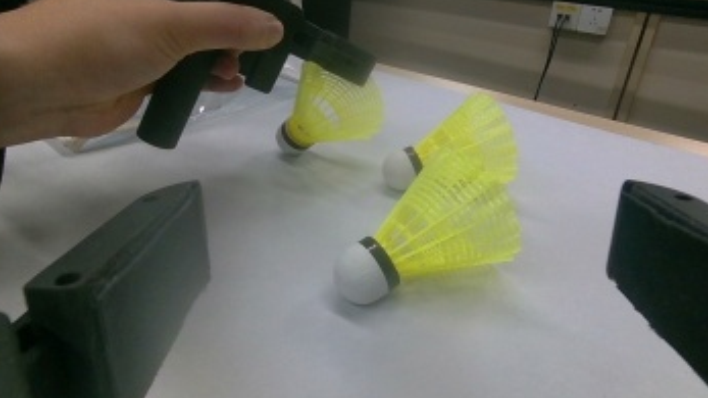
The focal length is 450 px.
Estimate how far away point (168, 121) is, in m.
0.254
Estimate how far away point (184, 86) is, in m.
0.249
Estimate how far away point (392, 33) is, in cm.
173.7
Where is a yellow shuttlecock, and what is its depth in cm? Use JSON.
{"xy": [337, 113], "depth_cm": 30.4}
